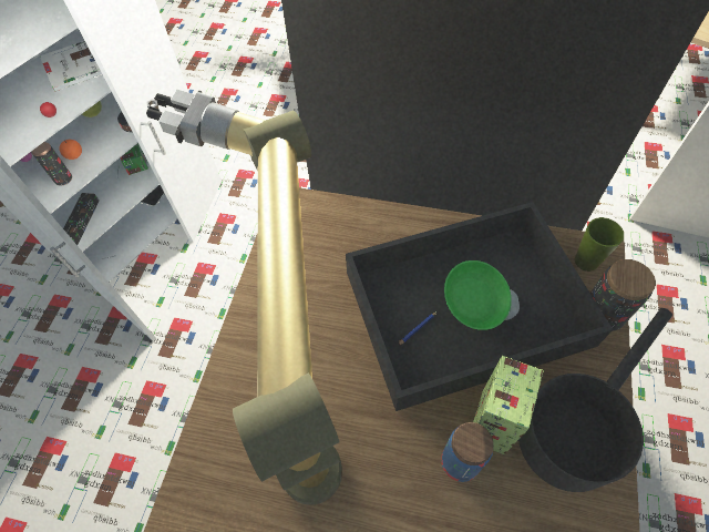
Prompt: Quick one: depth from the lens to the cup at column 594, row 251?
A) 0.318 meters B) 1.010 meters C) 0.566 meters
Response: B)

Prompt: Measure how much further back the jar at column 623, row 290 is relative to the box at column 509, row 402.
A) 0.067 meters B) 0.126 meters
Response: B)

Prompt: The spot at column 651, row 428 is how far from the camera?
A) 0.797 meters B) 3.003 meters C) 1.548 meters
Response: C)

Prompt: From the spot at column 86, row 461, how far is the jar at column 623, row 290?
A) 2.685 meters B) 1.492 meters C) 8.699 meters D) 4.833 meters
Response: B)

